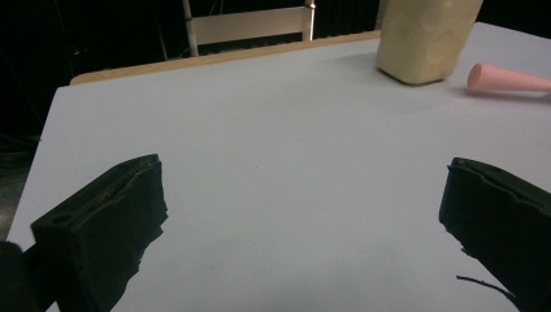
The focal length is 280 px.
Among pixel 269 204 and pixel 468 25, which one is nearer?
pixel 269 204

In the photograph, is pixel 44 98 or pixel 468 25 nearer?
pixel 468 25

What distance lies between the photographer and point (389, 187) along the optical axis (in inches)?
8.75

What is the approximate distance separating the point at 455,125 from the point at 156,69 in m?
0.42

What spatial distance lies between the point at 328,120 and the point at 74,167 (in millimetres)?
241

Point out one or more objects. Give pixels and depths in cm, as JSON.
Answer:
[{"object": "cup", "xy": [425, 35], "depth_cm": 32.1}, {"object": "brush handle", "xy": [507, 79], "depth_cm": 32.5}]

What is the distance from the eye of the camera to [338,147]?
26.2 cm

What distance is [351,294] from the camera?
15.7 cm

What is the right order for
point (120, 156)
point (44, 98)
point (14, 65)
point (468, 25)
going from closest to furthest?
point (120, 156), point (468, 25), point (14, 65), point (44, 98)

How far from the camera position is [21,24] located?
0.97 m

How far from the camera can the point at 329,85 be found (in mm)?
367

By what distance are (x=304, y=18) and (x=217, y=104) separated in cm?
167.0

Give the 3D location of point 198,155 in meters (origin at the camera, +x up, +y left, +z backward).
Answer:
(0.001, 0.070, -0.254)

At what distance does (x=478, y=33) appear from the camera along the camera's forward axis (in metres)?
0.55

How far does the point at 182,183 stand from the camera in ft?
0.74

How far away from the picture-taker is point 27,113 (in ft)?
3.82

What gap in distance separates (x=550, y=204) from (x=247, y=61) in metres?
0.41

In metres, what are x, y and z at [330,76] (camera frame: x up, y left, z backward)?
(0.111, -0.076, -0.389)
